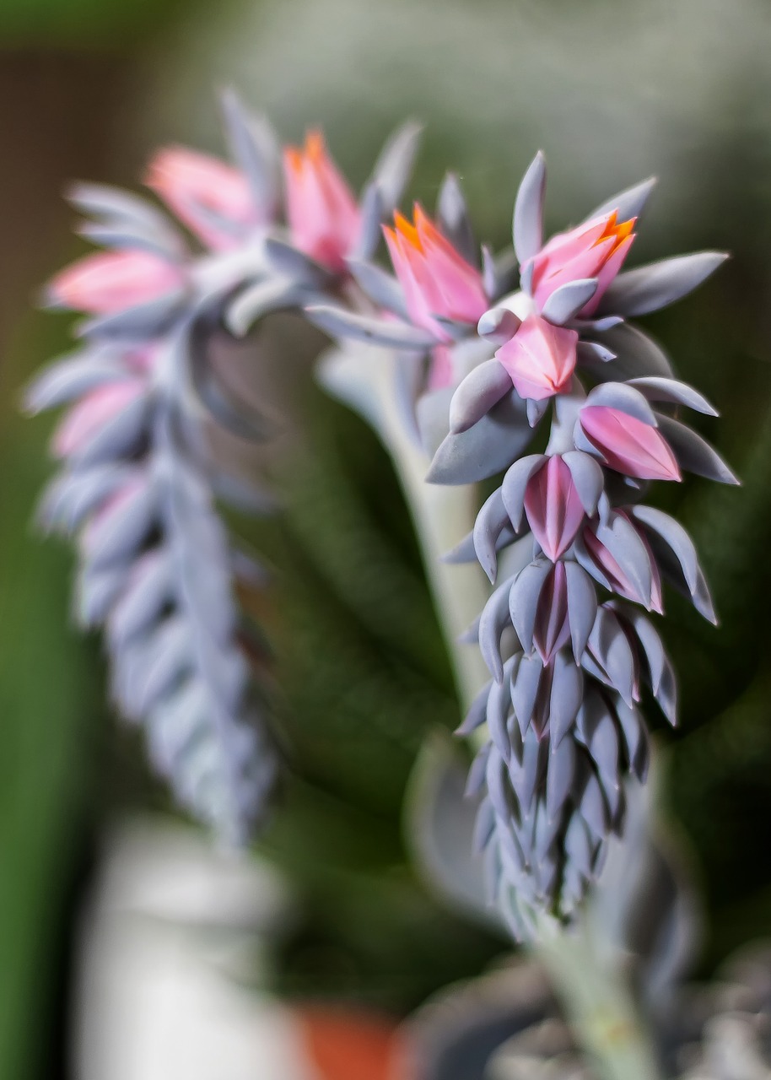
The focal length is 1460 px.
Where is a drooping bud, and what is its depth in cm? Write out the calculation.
Position in the image: (553, 506)
Endpoints: (551, 457), (555, 560)
Apparent size = √((555 − 551)² + (560 − 457)²) = 103 px
Physical size ≈ 1.1 cm
Distance from the camera = focal length × physical size ÷ apparent size = 1460 × 1.1 ÷ 103 = 15.6 cm
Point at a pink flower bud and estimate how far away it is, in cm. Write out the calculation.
Position in the image: (320, 204)
Endpoints: (305, 136), (337, 271)
Apparent size = √((337 − 305)² + (271 − 136)²) = 139 px
Physical size ≈ 1.7 cm
Distance from the camera = focal length × physical size ÷ apparent size = 1460 × 1.7 ÷ 139 = 17.9 cm
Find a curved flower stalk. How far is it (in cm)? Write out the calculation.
Position in the image: (168, 472)
Endpoints: (151, 164), (195, 812)
Apparent size = √((195 − 151)² + (812 − 164)²) = 649 px
Physical size ≈ 8.6 cm
Distance from the camera = focal length × physical size ÷ apparent size = 1460 × 8.6 ÷ 649 = 19.3 cm
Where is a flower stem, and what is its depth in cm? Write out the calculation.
Position in the image: (423, 501)
Endpoints: (358, 346), (488, 676)
Apparent size = √((488 − 358)² + (676 − 346)²) = 355 px
Physical size ≈ 4.7 cm
Distance from the camera = focal length × physical size ÷ apparent size = 1460 × 4.7 ÷ 355 = 19.3 cm
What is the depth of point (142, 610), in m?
0.196
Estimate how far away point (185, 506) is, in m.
0.189
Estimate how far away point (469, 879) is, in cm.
24.4
